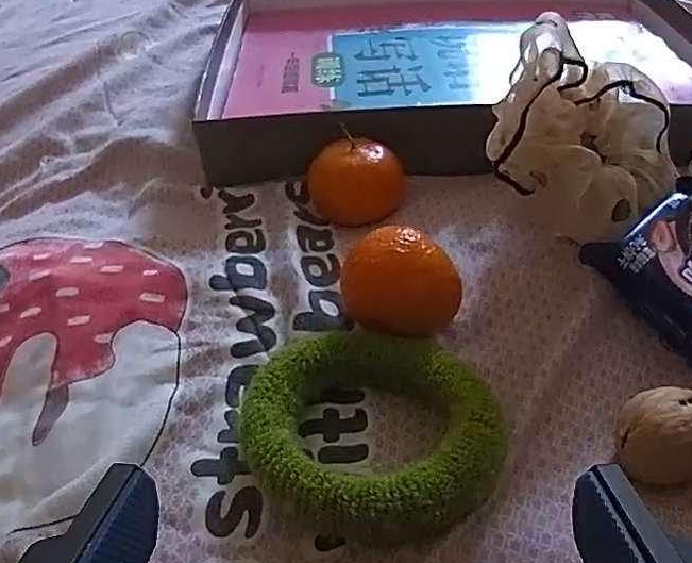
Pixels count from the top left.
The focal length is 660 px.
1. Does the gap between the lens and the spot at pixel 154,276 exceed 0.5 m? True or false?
false
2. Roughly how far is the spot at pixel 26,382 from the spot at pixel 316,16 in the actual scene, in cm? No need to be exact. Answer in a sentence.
The segment joining the spot at pixel 26,382 and the spot at pixel 316,16 has a length of 33 cm.
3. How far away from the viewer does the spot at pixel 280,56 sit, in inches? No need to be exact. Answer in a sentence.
The camera sees the spot at pixel 280,56 at a depth of 16 in.
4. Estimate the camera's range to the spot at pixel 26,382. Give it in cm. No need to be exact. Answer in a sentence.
Relative to the camera, the spot at pixel 26,382 sits at a depth of 21 cm.
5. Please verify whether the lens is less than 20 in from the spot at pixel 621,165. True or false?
true
